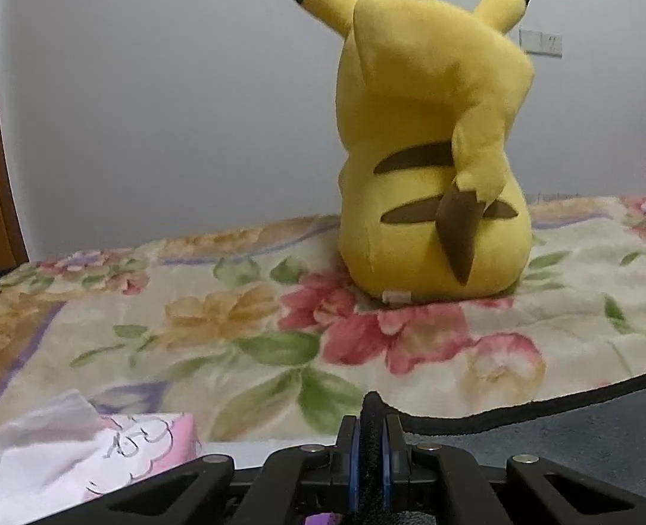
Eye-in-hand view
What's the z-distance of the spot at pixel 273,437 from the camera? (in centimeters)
30.8 centimeters
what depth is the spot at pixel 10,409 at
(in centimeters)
33.1 centimeters
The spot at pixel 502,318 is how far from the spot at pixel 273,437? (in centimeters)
26.5 centimeters
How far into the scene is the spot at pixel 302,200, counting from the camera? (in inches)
58.5 inches
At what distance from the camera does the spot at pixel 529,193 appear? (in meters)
1.492 meters
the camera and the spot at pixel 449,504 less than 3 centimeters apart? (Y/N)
N
